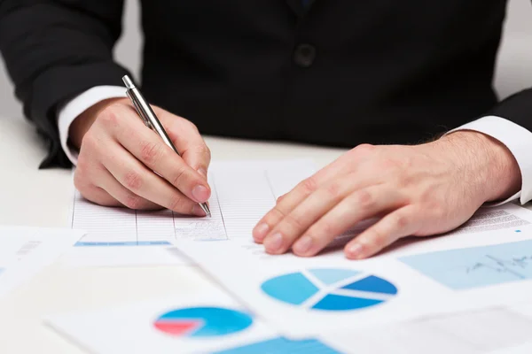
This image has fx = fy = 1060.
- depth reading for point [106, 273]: 66 cm
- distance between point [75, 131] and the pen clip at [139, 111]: 12 cm
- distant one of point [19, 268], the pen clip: the pen clip
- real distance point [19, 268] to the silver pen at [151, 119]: 17 cm
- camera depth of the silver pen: 77 cm
